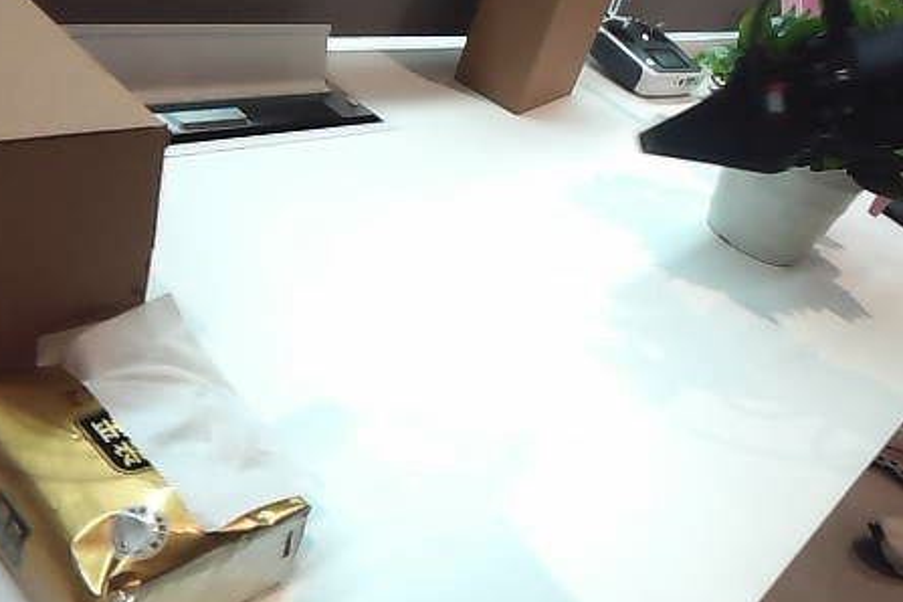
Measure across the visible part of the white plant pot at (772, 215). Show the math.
Physical size ~ 13.4 cm
Edge pixels: (708, 217), (837, 217)
Size in pixels = 837 - 708 = 129 px
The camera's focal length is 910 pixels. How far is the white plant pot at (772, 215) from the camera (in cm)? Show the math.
Depth = focal length * physical size / size in pixels = 910 * 13.4 / 129 = 94.5 cm
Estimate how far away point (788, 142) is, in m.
0.437
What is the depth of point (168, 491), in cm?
39.0
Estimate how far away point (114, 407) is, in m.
0.415
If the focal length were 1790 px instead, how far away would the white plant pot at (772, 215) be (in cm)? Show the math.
Depth = focal length * physical size / size in pixels = 1790 * 13.4 / 129 = 185.9 cm
